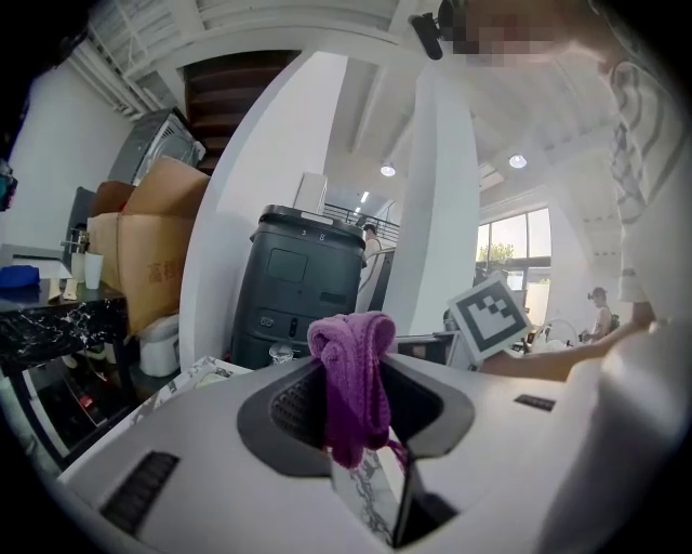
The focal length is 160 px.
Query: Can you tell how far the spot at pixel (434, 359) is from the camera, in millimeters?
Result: 149 mm
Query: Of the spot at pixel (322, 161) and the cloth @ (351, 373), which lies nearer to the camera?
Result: the cloth @ (351, 373)
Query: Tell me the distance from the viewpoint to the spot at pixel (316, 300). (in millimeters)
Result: 688 mm
